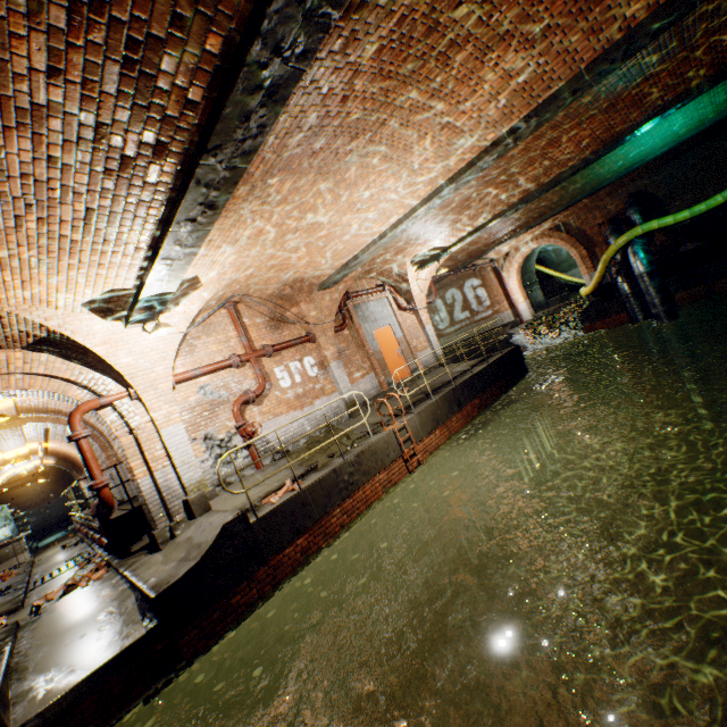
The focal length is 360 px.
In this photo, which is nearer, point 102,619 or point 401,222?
point 102,619

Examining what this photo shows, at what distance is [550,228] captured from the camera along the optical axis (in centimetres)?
1928

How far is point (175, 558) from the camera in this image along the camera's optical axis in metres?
6.42

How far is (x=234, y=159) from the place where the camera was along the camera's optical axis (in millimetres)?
3844

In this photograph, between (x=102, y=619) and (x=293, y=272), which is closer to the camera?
(x=102, y=619)

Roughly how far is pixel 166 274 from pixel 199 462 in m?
4.56

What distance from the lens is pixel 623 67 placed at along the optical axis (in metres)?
6.41

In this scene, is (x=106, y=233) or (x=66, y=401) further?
(x=66, y=401)

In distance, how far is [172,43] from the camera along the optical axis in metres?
2.73

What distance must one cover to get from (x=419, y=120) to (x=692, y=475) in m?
12.9

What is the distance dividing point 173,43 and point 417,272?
12.1 meters

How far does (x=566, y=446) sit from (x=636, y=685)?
9195mm

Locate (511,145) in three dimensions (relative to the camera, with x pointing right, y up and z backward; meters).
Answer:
(2.66, 3.90, -6.52)

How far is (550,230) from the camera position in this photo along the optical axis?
19.3 metres

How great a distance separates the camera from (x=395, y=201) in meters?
7.42

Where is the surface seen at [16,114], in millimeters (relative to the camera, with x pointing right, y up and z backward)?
(-2786, 2002, -2918)

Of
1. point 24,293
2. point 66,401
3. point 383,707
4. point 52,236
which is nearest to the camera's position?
point 52,236

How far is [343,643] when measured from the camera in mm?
6914

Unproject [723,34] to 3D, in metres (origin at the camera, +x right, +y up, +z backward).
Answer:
(6.68, 6.11, -6.75)

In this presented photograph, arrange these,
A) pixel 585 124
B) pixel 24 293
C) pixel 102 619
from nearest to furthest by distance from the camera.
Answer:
1. pixel 24 293
2. pixel 102 619
3. pixel 585 124

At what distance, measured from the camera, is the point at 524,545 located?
33.7ft

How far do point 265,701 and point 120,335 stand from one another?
6898 millimetres

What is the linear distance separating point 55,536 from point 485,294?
31.2 m
